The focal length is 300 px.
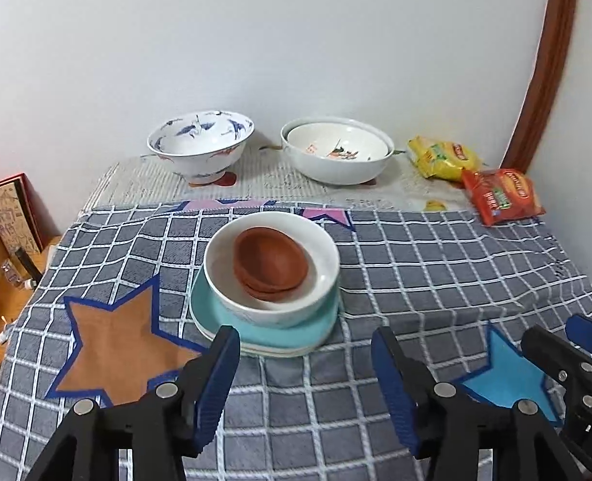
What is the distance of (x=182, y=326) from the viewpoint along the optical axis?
0.916 feet

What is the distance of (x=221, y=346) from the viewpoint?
96mm

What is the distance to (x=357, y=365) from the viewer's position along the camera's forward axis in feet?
0.869

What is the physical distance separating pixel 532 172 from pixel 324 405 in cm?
78.9

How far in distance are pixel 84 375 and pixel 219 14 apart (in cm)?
56.9

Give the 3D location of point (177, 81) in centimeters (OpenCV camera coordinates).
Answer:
(-22.5, -30.2, 47.4)

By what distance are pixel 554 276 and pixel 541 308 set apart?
77 millimetres

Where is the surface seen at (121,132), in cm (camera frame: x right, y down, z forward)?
(-36.3, -22.8, 51.2)

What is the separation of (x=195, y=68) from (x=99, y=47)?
0.695ft

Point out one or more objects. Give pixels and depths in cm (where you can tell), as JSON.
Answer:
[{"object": "red snack bag", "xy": [500, 194], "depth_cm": 43.7}, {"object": "brown bowls", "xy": [268, 261], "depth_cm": 28.6}, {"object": "teal plates", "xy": [261, 332], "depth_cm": 25.9}, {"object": "blue-patterned bowl", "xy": [202, 148]}, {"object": "grey checked tablecloth", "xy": [431, 269], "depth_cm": 36.4}, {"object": "white bowl", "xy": [324, 259], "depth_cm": 28.3}]

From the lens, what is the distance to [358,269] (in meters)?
0.358

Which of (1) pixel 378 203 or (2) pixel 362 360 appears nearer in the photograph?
(2) pixel 362 360

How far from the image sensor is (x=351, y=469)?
0.623ft

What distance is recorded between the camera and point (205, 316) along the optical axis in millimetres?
260

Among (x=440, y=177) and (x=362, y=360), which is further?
(x=440, y=177)

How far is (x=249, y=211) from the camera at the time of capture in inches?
15.79

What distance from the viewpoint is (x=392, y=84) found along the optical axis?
528mm

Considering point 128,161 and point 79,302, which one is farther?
point 128,161
